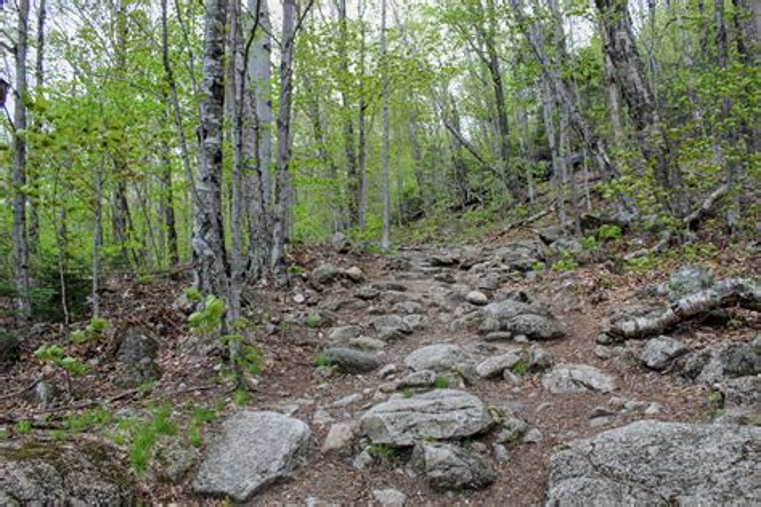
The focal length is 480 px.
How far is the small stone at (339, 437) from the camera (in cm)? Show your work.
Endpoints: (324, 438), (356, 438)
Real span: about 28.1 cm
Span in the image = 356 - 324 = 32 px
Depth = focal length * real span / span in the image = 480 * 28.1 / 32 = 421.5 cm
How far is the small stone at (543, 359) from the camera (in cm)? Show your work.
Endpoints: (528, 358), (554, 358)
Real span: about 29.9 cm
Span in the image = 554 - 528 = 26 px
Depth = focal length * real span / span in the image = 480 * 29.9 / 26 = 552.0 cm
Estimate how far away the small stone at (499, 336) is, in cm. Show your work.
Endpoints: (483, 337), (511, 335)
Real span: about 38.1 cm
Span in the image = sqrt((511 - 483)^2 + (337 - 335)^2) = 28 px
Depth = focal length * real span / span in the image = 480 * 38.1 / 28 = 653.1 cm
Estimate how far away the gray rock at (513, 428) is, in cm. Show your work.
Endpoints: (498, 429), (526, 429)
Real span: about 24.4 cm
Span in the image = 526 - 498 = 28 px
Depth = focal length * real span / span in the image = 480 * 24.4 / 28 = 418.3 cm
